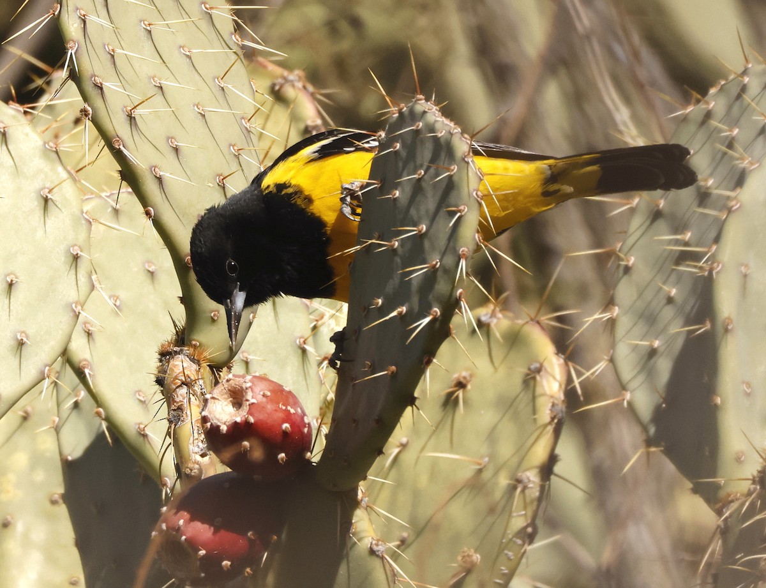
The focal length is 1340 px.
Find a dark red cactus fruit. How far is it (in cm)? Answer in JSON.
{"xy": [257, 427], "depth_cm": 44.0}
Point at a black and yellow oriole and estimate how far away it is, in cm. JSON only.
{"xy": [325, 210], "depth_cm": 56.0}
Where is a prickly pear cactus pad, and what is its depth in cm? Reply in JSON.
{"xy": [399, 283], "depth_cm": 43.2}
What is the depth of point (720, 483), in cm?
53.1
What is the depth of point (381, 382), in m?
0.43
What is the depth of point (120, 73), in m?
0.49
